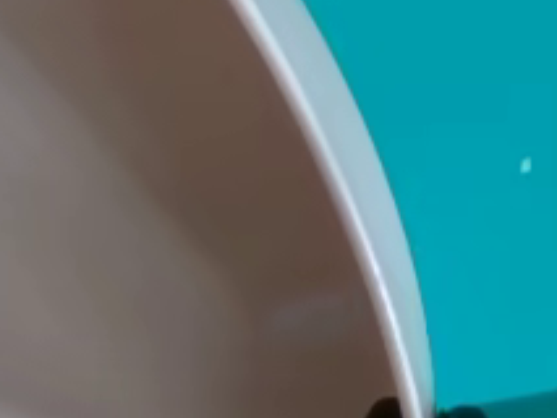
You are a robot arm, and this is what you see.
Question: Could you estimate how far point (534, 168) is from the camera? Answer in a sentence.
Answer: Seen from the camera, point (534, 168) lies at a depth of 31 cm.

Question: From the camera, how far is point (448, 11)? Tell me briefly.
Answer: The photo places point (448, 11) at a depth of 26 cm.

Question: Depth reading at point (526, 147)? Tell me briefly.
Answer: Point (526, 147) sits 30 cm from the camera.

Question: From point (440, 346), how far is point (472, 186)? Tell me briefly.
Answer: Between point (440, 346) and point (472, 186), the distance is 7 cm.

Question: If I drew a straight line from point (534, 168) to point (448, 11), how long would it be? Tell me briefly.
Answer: The estimated distance from point (448, 11) to point (534, 168) is 8 cm.

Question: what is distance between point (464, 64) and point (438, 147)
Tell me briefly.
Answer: The distance from point (464, 64) to point (438, 147) is 3 cm.

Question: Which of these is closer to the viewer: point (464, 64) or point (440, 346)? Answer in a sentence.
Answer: In this photo, of point (464, 64) and point (440, 346), the one closer to the camera is point (464, 64).

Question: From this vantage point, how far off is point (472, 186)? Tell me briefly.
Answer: Point (472, 186) appears at a camera distance of 30 cm.

